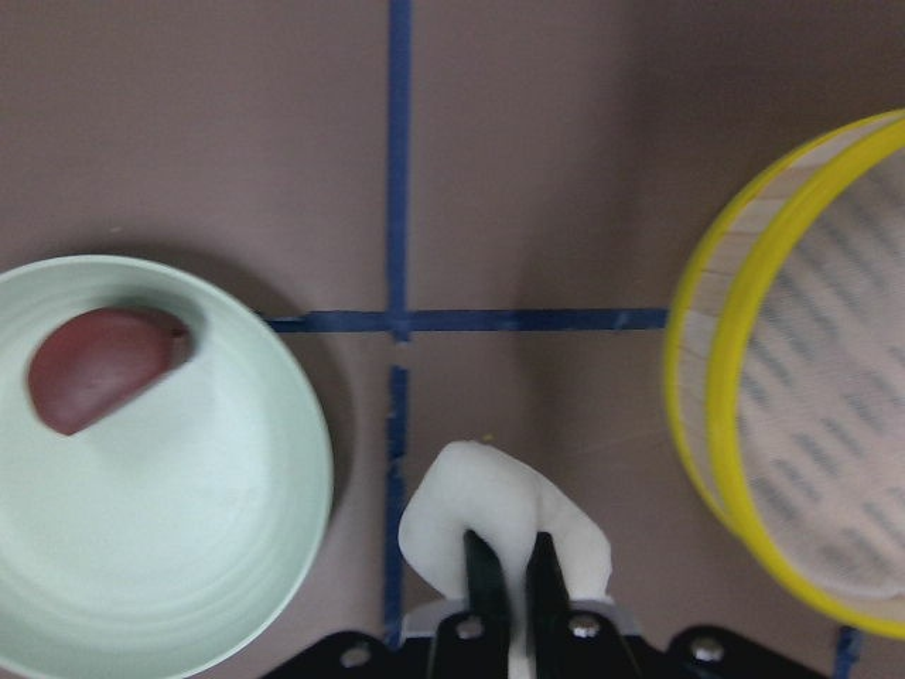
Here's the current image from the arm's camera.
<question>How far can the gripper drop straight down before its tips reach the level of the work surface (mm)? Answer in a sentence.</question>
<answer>To bring its tips level with the work surface, the hand must descend 161 millimetres.</answer>
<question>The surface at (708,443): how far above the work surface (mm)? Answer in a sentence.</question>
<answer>The surface at (708,443) is 55 millimetres above the work surface.</answer>
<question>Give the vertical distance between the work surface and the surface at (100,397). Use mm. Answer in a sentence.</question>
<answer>Measured up from the work surface, the surface at (100,397) is at 42 millimetres.</answer>
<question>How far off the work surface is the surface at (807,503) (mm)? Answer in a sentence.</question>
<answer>The surface at (807,503) is 32 millimetres above the work surface.</answer>
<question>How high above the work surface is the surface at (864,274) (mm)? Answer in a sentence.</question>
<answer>Relative to the work surface, the height of the surface at (864,274) is 30 millimetres.</answer>
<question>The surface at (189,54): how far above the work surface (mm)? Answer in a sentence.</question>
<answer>Measured up from the work surface, the surface at (189,54) is at 0 millimetres.</answer>
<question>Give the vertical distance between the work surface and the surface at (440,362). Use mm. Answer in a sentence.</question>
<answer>Relative to the work surface, the height of the surface at (440,362) is 0 millimetres.</answer>
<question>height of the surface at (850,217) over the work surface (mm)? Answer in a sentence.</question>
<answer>Relative to the work surface, the height of the surface at (850,217) is 31 millimetres.</answer>
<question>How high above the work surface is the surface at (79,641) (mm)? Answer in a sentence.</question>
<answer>Relative to the work surface, the height of the surface at (79,641) is 17 millimetres.</answer>
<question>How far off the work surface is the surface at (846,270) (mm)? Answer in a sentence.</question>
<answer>The surface at (846,270) is 30 millimetres above the work surface.</answer>
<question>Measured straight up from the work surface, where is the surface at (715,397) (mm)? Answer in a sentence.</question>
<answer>Relative to the work surface, the height of the surface at (715,397) is 57 millimetres.</answer>
